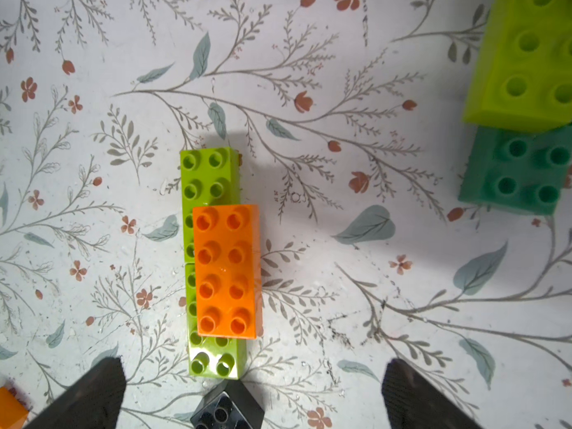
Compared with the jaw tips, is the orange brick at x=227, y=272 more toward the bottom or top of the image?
top
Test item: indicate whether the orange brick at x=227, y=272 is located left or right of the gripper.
left
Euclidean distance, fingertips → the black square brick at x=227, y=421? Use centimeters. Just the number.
10
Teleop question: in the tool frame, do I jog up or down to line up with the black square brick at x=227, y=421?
down
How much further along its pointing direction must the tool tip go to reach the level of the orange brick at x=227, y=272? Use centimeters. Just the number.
5
